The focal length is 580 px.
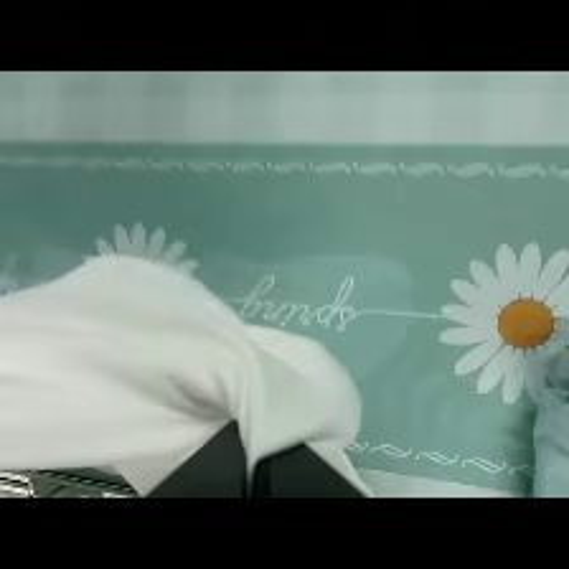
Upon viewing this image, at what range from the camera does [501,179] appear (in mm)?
434

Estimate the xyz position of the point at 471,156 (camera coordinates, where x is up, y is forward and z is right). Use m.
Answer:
(0.120, 0.438, 0.168)

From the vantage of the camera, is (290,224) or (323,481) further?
(290,224)

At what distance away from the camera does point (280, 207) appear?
481 mm

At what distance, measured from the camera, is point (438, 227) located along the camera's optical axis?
0.449m

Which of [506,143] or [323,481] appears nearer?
[323,481]

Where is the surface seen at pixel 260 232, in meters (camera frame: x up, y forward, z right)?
(0.071, 0.488, 0.011)

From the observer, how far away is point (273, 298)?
0.490m

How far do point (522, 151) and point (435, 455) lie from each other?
9.51 inches

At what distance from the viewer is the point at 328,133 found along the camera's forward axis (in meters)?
0.466

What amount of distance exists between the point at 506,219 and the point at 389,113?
0.120 metres

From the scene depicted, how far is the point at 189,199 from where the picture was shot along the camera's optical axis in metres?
0.502

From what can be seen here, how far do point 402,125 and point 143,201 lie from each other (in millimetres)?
225

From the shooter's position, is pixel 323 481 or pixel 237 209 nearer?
pixel 323 481

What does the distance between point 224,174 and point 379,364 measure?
0.669ft

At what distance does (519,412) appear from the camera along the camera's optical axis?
447 millimetres

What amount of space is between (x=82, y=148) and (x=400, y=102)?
276 mm

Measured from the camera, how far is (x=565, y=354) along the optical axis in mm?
432

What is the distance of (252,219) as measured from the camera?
48.8cm

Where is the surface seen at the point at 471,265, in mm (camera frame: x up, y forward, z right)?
(39, 445, 171)

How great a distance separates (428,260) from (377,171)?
3.16 inches
